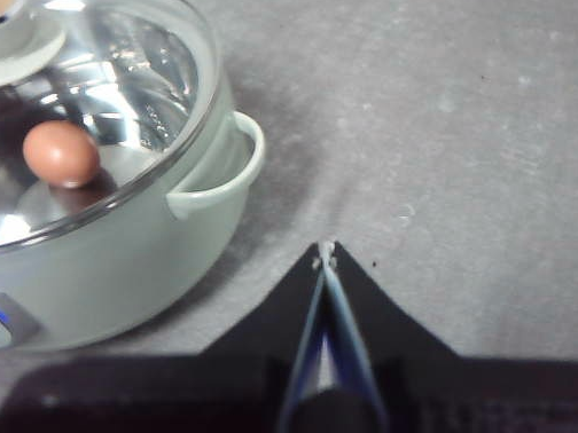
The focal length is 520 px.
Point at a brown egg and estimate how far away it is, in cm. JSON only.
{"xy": [60, 151], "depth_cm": 35.3}
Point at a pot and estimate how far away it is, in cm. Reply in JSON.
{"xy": [60, 267], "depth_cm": 26.7}
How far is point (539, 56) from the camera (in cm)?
52.8
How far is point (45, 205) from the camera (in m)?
0.41
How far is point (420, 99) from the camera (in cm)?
49.6
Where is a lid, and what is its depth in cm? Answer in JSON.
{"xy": [111, 55], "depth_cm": 40.3}
